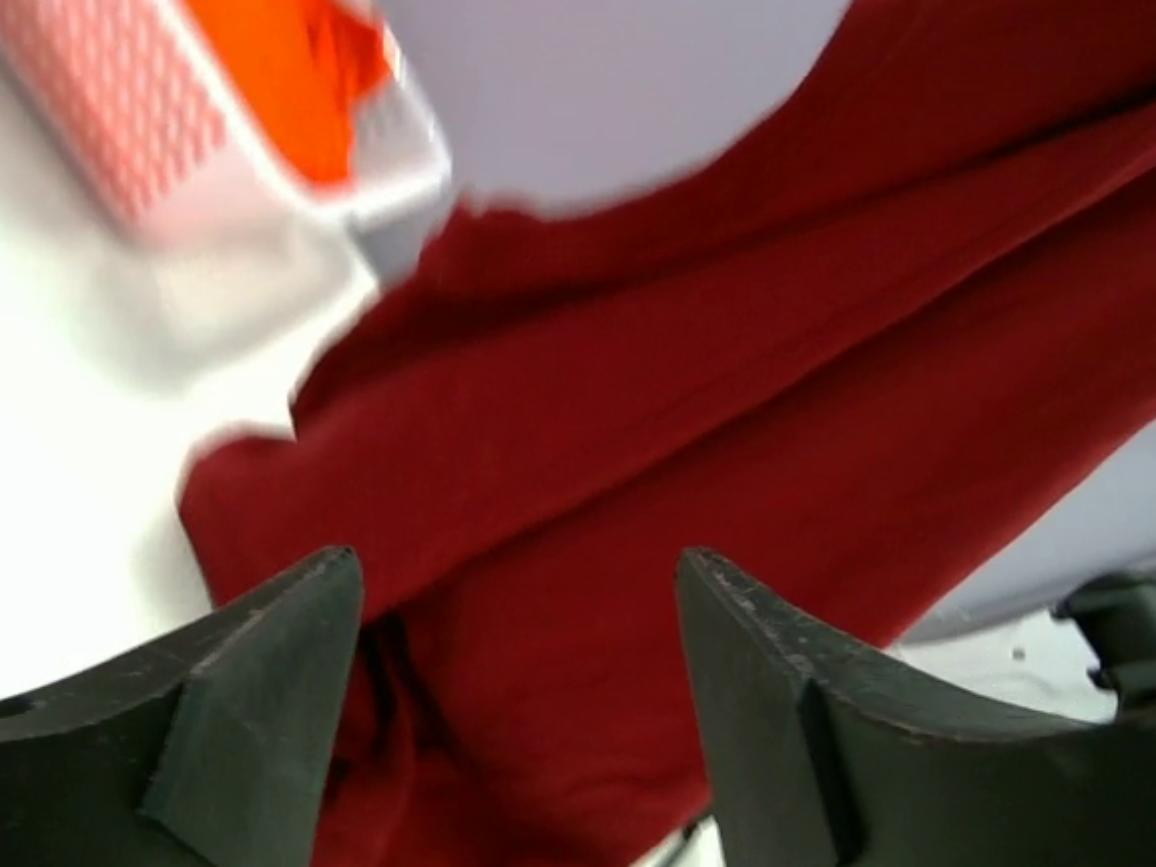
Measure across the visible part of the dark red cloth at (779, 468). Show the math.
Real size ≈ 19.6 cm
Endpoints: (569, 222), (910, 622)
Size in the image = √((910 − 569)² + (622 − 222)²) = 526 px
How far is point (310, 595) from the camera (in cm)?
11.8
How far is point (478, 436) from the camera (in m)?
0.30
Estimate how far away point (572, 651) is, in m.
0.35
